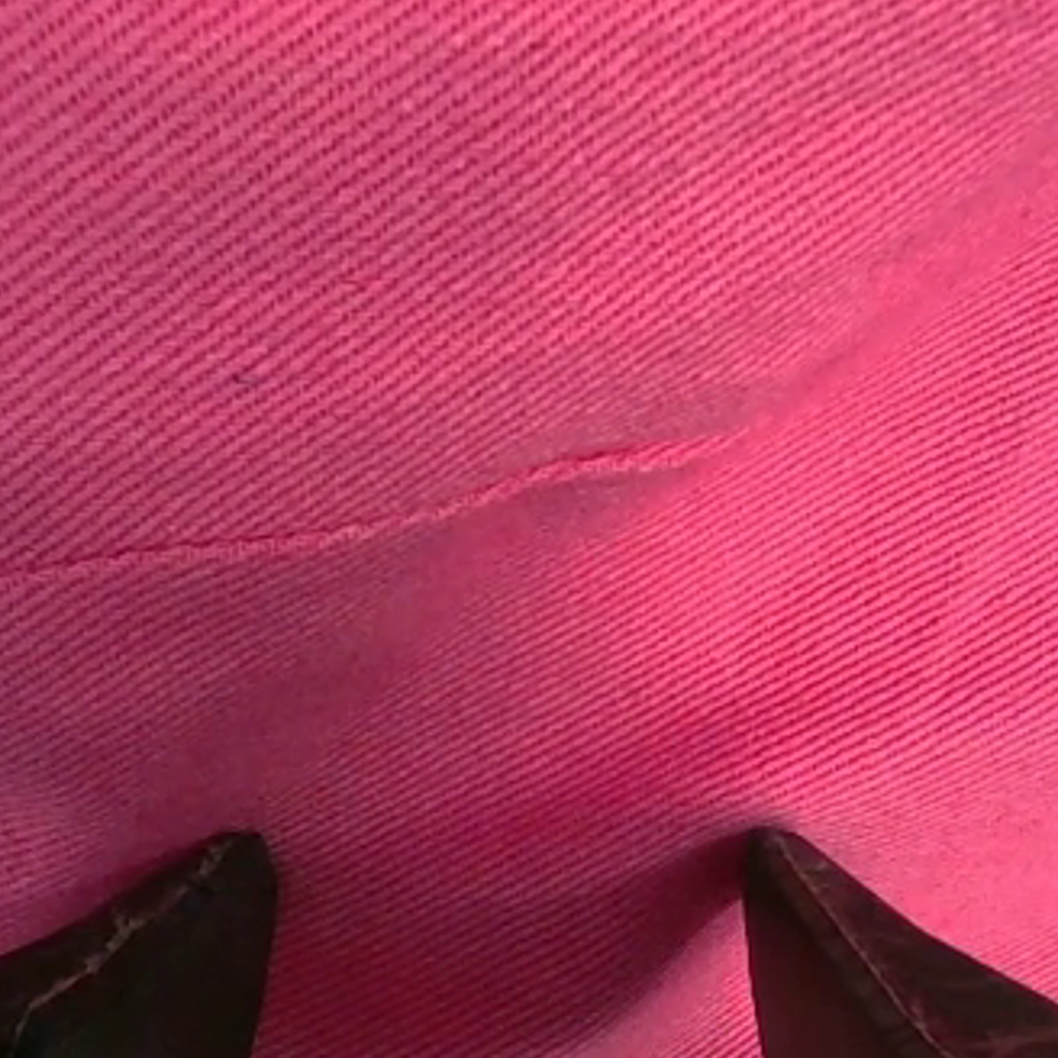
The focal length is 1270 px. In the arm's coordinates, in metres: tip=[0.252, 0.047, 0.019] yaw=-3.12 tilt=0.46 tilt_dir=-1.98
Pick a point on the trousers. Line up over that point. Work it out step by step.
Trousers: at (601, 320)
Spot straight below the gripper: (497, 861)
Error right in the picture ≈ 0.006 m
Error up in the picture ≈ 0.065 m
Picture right, in the arm's axes = (cos(yaw), sin(yaw)) = (cos(-3.12), sin(-3.12)) = (-1.000, -0.022)
Picture up, in the arm's axes = (-sin(yaw), cos(yaw)) = (0.022, -1.000)
Move = error right * picture right + error up * picture up = 0.006 * (-1.000, -0.022) + 0.065 * (0.022, -1.000) = (-0.005, -0.065) m
Target = tip + move = (0.252, 0.047) + (-0.005, -0.065) = (0.247, -0.018) m
Length of the move = sqrt((-0.005)^2 + (-0.065)^2) = 0.065 m
Lined up already (within 0.02 m)? 0.065 >= 0.02, so no
